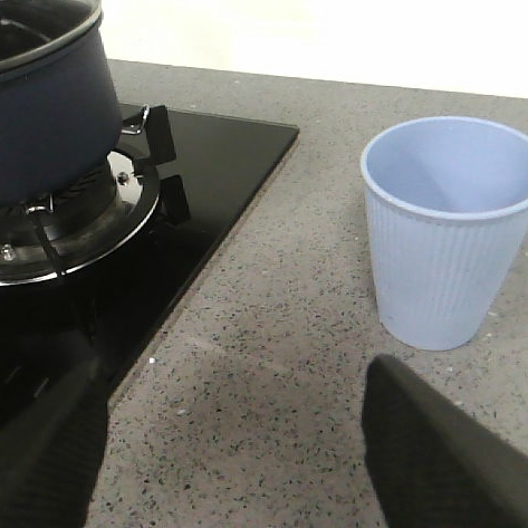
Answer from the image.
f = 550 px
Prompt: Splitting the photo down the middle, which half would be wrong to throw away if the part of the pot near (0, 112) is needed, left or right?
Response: left

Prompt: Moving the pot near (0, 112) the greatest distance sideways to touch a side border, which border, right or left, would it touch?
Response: right

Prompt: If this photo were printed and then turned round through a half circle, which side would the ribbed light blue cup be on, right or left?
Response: left

